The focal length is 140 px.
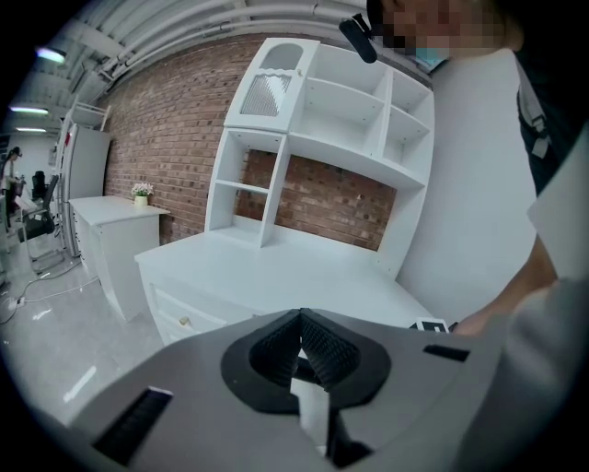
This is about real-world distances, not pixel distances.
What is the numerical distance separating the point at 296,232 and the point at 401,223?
59.0 centimetres

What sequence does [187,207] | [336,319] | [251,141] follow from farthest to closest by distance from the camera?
[187,207], [251,141], [336,319]

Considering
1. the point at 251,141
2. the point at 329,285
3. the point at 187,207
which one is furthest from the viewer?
the point at 187,207

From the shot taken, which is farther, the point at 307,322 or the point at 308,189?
the point at 308,189

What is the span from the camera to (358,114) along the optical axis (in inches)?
22.40

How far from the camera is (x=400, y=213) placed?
657 millimetres

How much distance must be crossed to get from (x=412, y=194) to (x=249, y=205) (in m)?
0.931

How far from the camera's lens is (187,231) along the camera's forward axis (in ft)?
2.975

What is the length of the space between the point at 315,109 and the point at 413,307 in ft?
3.521

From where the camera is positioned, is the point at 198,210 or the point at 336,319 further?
the point at 198,210

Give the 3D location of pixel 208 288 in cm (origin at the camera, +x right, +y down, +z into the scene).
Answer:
(-20.5, 12.4, 28.6)

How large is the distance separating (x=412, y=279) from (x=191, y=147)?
183.2 centimetres

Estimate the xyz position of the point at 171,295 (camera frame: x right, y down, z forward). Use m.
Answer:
(-0.328, 0.159, 0.279)

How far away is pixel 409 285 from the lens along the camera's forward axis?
30.99 inches

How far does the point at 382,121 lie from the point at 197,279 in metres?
0.899

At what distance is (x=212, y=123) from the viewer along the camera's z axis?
724mm

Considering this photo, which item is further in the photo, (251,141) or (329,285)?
(251,141)

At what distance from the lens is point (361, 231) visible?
864 mm

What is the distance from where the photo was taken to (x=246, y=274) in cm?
38.9

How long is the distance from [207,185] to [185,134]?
0.492m

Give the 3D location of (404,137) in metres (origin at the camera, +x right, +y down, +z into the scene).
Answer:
(0.644, -0.577, 0.584)

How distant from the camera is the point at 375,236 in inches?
34.18

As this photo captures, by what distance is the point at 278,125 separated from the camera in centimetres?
46.5
